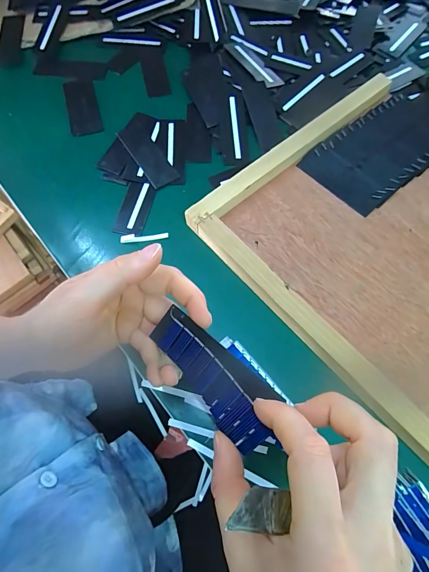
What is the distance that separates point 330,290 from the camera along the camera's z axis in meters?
0.305

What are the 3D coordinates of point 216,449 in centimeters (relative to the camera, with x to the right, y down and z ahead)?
(0.1, 8.9, 17.9)

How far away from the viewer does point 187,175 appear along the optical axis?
36.6 cm

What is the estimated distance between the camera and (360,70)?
431mm

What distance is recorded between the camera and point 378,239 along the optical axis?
32.7 cm

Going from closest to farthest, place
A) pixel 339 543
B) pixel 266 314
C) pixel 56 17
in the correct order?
1. pixel 339 543
2. pixel 266 314
3. pixel 56 17

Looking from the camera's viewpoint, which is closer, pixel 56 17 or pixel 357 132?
pixel 357 132

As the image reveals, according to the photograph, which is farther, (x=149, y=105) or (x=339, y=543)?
(x=149, y=105)

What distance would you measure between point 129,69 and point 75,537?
0.507 meters

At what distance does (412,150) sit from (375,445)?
0.343 m

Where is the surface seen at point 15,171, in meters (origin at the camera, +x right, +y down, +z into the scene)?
(-0.222, -0.129, 0.372)

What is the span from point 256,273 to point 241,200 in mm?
89

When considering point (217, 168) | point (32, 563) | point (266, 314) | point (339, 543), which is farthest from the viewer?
point (217, 168)

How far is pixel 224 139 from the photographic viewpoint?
381mm

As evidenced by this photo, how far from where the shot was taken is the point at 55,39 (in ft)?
1.509

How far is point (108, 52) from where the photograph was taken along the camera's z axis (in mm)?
458

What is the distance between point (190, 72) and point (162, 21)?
4.46 inches

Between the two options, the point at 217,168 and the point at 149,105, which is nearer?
the point at 217,168

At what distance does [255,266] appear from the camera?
0.297 m

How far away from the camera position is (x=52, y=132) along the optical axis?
392mm

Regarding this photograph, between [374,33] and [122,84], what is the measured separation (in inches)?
13.90

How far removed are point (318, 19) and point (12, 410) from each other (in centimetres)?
60.5

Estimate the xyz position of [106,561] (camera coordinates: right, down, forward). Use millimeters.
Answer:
(-68, 174, 208)
